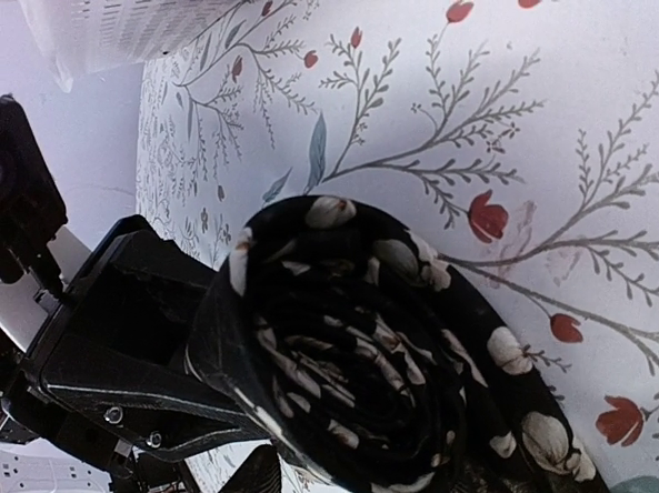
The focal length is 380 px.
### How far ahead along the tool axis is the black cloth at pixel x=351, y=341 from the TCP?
0.009 m from the fingertips.

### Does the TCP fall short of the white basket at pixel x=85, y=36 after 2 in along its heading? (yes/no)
Yes.

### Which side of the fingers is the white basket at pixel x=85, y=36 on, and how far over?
I'd say 0.141 m left.

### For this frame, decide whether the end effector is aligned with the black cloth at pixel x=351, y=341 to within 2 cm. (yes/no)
No.

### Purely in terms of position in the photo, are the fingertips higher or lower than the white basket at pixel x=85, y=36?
The fingertips are lower in the photo.

